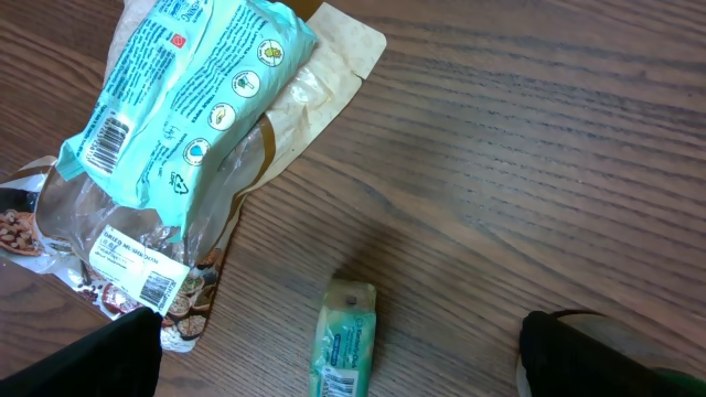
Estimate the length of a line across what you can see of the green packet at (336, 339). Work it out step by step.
Actual size ≈ 2.5 cm
Edge pixels: (316, 337), (373, 343)
Apparent size = sqrt((373 - 316)^2 + (343 - 337)^2) = 57 px
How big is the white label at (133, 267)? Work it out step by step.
Actual size ≈ 4.9 cm
Edge pixels: (93, 246), (177, 292)
Apparent size = sqrt((177 - 93)^2 + (292 - 246)^2) = 96 px
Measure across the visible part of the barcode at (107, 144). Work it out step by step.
Actual size ≈ 2.3 cm
Edge pixels: (97, 166), (120, 121)
Apparent size = sqrt((120 - 97)^2 + (166 - 121)^2) = 51 px
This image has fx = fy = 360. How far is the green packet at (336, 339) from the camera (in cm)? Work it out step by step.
Distance = focal length * actual size / apparent size = 360 * 2.5 / 57 = 15.8 cm
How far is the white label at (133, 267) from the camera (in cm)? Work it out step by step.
Distance = focal length * actual size / apparent size = 360 * 4.9 / 96 = 18.4 cm
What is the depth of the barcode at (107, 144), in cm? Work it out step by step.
Distance = focal length * actual size / apparent size = 360 * 2.3 / 51 = 16.2 cm
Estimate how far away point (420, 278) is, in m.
0.201
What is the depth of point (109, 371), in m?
0.075
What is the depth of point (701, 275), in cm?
17.5
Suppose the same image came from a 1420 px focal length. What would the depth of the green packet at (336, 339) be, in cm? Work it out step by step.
Distance = focal length * actual size / apparent size = 1420 * 2.5 / 57 = 62.3 cm
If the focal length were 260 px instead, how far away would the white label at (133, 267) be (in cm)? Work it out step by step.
Distance = focal length * actual size / apparent size = 260 * 4.9 / 96 = 13.3 cm
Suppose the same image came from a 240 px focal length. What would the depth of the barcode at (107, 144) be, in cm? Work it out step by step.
Distance = focal length * actual size / apparent size = 240 * 2.3 / 51 = 10.8 cm
